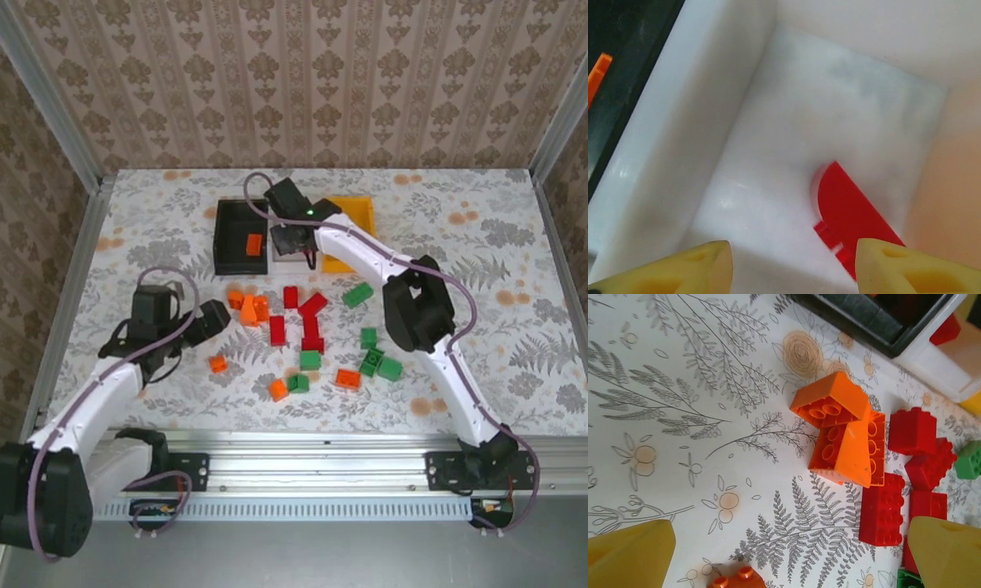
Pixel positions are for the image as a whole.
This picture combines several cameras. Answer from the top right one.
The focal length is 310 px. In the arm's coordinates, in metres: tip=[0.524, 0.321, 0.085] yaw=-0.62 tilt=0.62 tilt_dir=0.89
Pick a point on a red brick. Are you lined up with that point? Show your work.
Red brick: pixel (851, 224)
Going straight down, the gripper lands at: (788, 230)
Offset right in the picture ≈ 0.024 m
Offset up in the picture ≈ 0.006 m
Picture right, in the arm's axes = (cos(yaw), sin(yaw)) = (cos(-0.62), sin(-0.62)) = (0.814, -0.581)
Picture up, in the arm's axes = (-sin(yaw), cos(yaw)) = (0.581, 0.814)
Move = offset right × picture right + offset up × picture up = 0.024 × (0.814, -0.581) + 0.006 × (0.581, 0.814) = (0.023, -0.009) m
Target = tip + move = (0.524, 0.321) + (0.023, -0.009) = (0.547, 0.312) m
Length of the move = √(0.023² + (-0.009)²) = 0.025 m
Lined up (within 0.02 m)? 0.025 ≥ 0.02, so no
